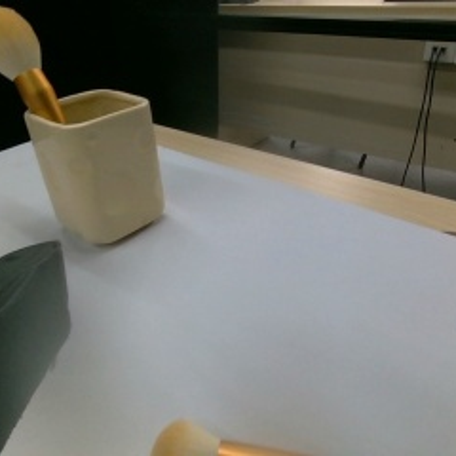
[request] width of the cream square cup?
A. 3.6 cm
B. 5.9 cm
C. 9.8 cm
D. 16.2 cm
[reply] C
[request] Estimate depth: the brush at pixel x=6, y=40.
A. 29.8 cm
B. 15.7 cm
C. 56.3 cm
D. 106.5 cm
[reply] A
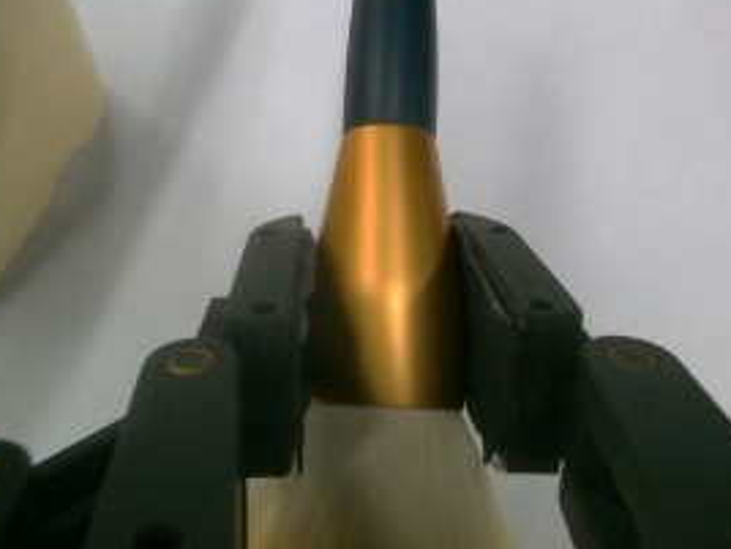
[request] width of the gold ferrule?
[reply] 2.0 cm
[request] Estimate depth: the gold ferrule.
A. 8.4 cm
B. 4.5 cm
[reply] A
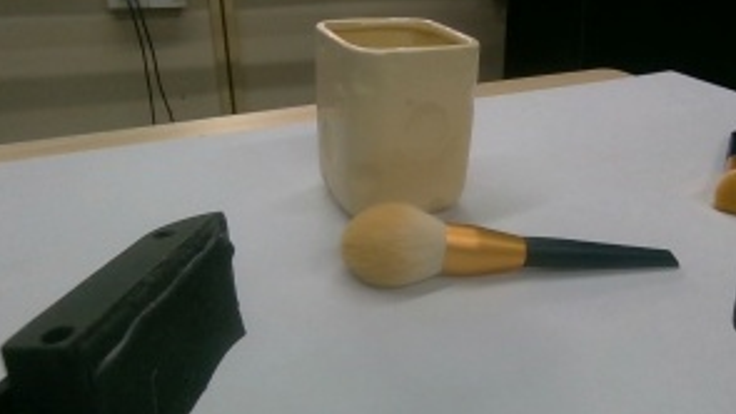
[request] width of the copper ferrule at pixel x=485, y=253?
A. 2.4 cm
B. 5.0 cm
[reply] A
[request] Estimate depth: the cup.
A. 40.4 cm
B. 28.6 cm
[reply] B
